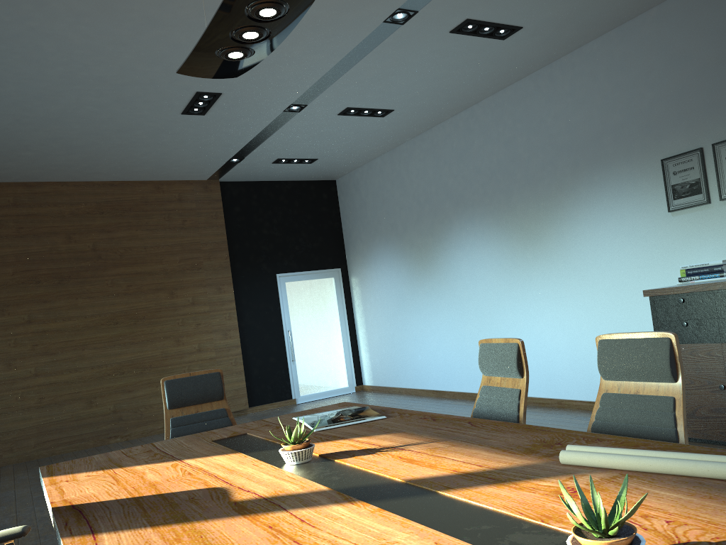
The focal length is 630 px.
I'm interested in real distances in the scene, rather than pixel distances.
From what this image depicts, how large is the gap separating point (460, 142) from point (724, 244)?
3647 millimetres

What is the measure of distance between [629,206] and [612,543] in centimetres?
546

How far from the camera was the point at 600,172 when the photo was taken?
20.6 ft

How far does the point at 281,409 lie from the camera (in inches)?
393

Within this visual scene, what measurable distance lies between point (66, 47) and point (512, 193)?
4.81 meters

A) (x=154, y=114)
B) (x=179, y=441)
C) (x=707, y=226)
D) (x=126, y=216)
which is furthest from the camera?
(x=126, y=216)

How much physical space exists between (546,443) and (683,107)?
442cm

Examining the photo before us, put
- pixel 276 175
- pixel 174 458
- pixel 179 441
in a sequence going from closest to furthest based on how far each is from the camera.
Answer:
1. pixel 174 458
2. pixel 179 441
3. pixel 276 175

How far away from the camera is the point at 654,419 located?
2.55 metres

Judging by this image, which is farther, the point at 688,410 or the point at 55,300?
the point at 55,300

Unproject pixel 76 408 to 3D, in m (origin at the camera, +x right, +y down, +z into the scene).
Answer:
(-3.93, 1.46, 8.61)

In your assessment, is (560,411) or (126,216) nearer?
(560,411)

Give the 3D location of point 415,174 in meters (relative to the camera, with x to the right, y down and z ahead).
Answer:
(0.75, -1.81, 8.98)

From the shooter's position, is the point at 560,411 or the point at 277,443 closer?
the point at 277,443

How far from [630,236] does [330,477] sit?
4857 mm

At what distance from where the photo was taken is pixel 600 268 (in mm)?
6413

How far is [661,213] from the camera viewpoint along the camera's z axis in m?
5.76

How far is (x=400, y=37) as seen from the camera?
18.2 ft

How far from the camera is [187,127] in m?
7.18

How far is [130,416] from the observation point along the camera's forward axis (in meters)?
8.95

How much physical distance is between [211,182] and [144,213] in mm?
1160

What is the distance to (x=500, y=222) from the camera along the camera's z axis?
24.9ft

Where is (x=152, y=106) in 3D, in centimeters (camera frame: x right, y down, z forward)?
(-214, -198, 640)
